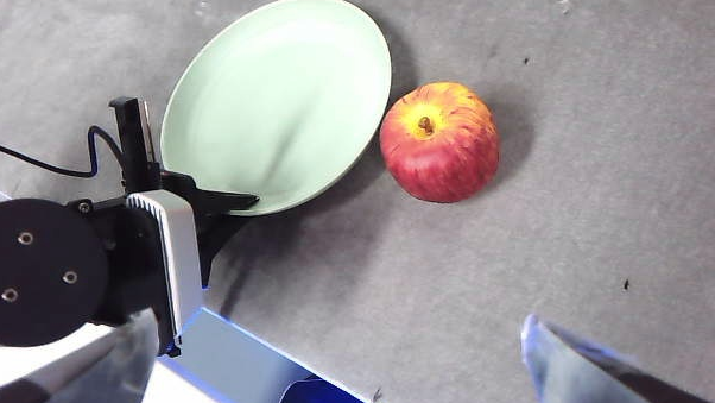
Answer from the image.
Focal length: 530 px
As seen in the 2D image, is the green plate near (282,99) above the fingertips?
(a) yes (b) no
a
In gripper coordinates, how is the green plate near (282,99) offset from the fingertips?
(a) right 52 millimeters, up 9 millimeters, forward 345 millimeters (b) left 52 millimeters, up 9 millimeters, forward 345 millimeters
b
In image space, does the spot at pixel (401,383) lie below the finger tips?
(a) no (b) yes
b
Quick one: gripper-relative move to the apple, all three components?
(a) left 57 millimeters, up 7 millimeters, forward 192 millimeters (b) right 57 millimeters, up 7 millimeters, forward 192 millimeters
b
